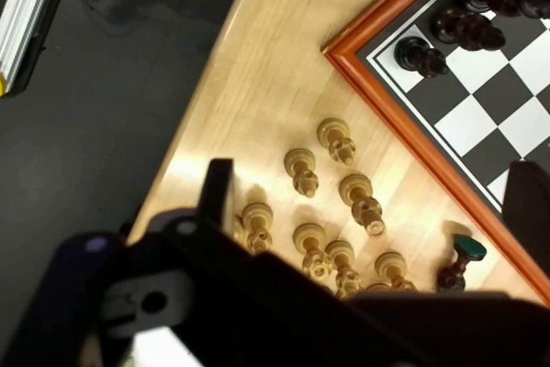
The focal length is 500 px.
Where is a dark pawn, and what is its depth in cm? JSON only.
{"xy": [464, 30], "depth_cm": 34.6}
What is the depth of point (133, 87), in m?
1.465
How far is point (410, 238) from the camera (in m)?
0.475
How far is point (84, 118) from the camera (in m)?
1.485
